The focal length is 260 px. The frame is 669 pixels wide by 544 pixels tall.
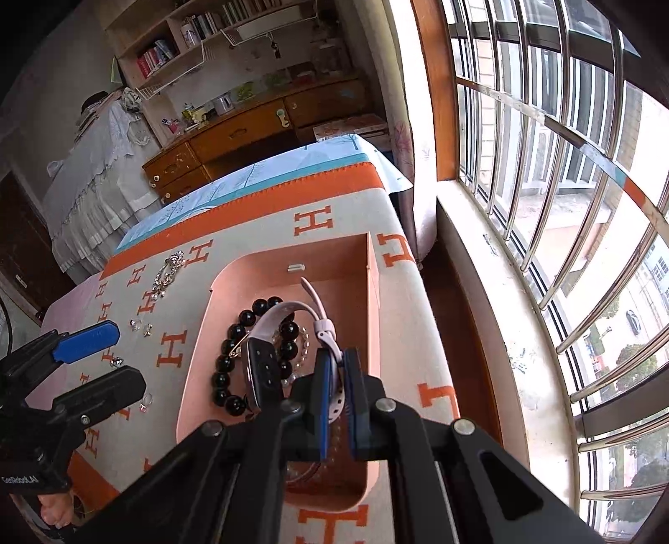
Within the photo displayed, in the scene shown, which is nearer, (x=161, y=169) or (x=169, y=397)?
(x=169, y=397)

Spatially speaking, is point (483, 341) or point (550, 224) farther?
point (483, 341)

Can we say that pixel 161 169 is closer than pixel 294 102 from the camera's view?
No

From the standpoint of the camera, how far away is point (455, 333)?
2.519ft

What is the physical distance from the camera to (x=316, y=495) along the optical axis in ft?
0.372

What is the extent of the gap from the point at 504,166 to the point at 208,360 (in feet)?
2.469

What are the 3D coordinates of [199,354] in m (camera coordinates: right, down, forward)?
(-0.100, 0.048, 0.165)

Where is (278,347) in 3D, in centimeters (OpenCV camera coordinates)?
(-4.0, 4.2, 17.5)

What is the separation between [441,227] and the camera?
84.5cm

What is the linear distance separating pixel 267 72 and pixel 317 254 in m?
1.560

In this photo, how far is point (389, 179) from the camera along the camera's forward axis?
20.63 inches

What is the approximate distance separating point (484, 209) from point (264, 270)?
748 millimetres

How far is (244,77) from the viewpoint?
1068 millimetres

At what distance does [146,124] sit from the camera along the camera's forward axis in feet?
3.186

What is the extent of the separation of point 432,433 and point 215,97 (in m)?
1.805

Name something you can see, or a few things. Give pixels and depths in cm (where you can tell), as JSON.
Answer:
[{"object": "black bead bracelet", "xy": [234, 360]}, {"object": "smartwatch", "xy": [264, 368], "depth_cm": 14.2}, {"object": "pink box", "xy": [335, 268], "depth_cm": 20.8}, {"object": "wooden dresser", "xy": [251, 126], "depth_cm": 90.8}]

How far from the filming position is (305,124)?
3.016ft

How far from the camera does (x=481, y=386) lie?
63.5cm
